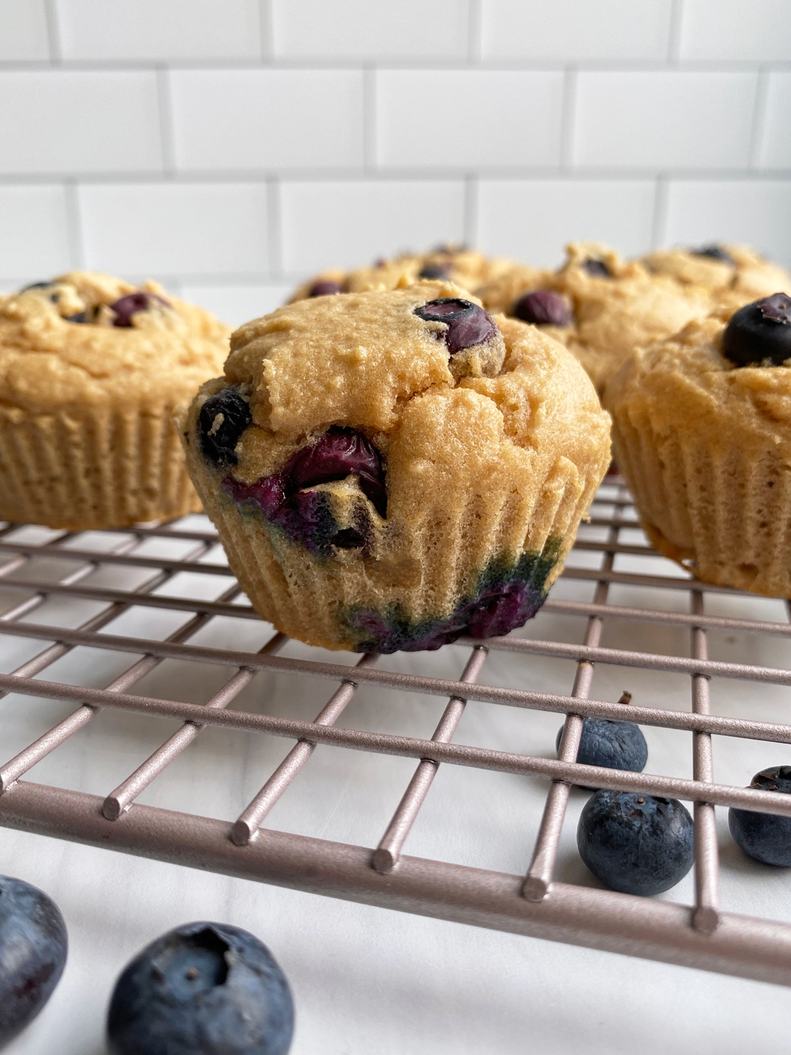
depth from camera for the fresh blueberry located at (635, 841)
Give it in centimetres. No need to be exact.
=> 18
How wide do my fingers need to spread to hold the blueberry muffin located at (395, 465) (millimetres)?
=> 66
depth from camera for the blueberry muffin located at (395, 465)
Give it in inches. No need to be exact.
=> 8
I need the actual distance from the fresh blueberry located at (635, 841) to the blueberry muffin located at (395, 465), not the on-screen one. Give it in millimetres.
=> 67
